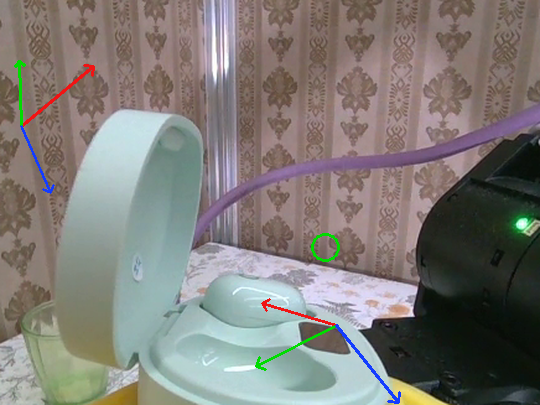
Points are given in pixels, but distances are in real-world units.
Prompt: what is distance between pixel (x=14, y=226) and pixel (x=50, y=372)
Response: About 23.6 cm.

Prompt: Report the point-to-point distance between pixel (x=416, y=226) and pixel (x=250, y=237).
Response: About 33.0 cm.

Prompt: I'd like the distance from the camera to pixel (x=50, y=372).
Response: About 43.8 cm.

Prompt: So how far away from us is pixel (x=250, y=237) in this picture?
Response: About 96.9 cm.

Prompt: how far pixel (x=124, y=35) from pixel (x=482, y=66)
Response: About 51.8 cm.

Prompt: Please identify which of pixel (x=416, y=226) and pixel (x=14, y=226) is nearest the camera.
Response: Pixel (x=14, y=226).

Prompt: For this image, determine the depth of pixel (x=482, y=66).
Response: About 70.1 cm.

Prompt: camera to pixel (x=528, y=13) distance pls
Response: About 66.3 cm.

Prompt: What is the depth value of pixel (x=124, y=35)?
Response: About 71.8 cm.

